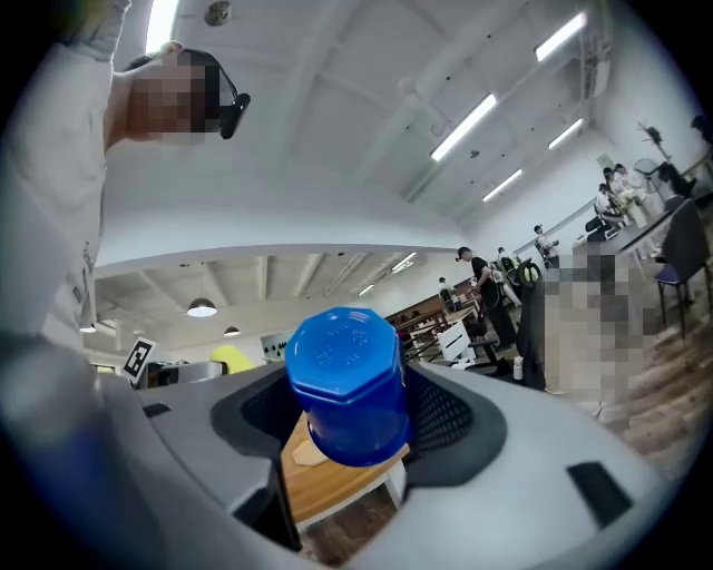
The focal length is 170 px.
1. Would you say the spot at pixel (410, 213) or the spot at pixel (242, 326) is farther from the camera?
Looks like the spot at pixel (242, 326).
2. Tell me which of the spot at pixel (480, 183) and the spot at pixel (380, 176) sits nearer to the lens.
The spot at pixel (380, 176) is in front.
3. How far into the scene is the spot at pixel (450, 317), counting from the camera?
Depth: 2.79 m.
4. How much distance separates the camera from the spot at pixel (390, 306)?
Looks like 6.96 m.
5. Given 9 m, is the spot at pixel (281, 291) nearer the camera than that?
yes
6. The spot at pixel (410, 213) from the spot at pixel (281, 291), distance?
Approximately 5.75 m.
